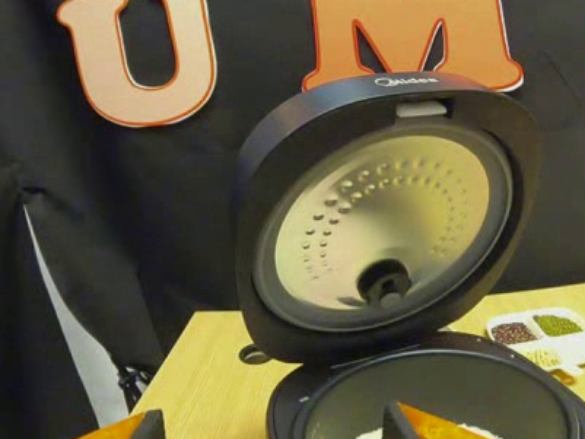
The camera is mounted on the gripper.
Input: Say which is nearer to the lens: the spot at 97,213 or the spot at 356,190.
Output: The spot at 356,190.
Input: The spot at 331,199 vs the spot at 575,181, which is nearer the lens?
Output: The spot at 331,199.
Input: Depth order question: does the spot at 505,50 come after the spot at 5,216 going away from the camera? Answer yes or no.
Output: No.
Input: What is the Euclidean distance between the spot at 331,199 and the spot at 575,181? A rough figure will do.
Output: Roughly 64 centimeters.
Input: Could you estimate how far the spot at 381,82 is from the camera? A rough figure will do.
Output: Roughly 25 centimeters.
